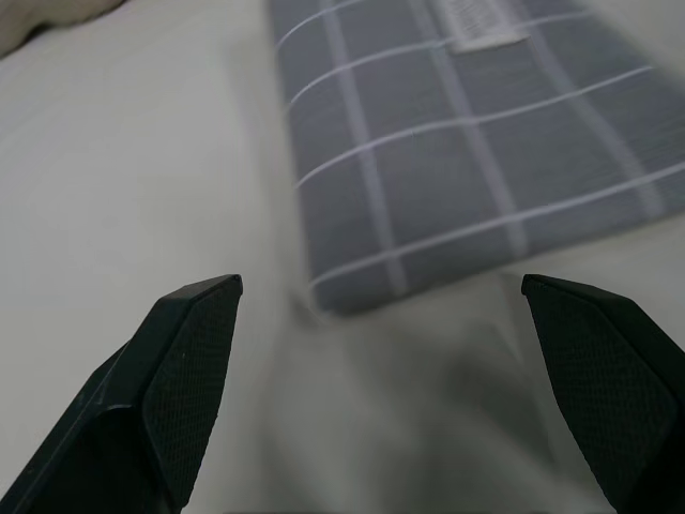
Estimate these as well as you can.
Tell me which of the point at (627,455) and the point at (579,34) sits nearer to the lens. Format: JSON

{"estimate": "point at (627,455)"}

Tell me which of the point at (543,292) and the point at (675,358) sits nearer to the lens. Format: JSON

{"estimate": "point at (675,358)"}

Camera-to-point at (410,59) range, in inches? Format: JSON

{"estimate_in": 5.7}

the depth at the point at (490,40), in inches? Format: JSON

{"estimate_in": 5.8}

